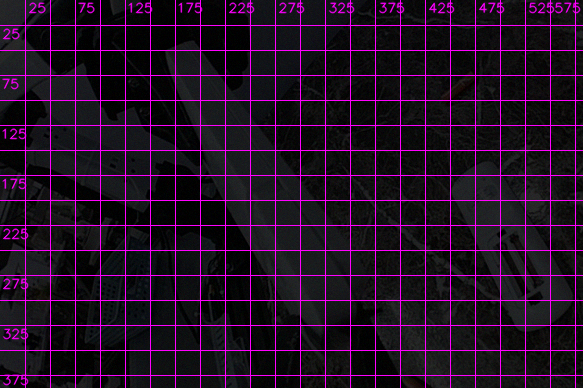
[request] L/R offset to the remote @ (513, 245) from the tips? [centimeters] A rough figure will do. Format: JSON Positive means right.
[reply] {"right_cm": 13}
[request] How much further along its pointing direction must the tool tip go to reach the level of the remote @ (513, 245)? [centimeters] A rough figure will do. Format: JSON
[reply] {"answer_cm": 11}
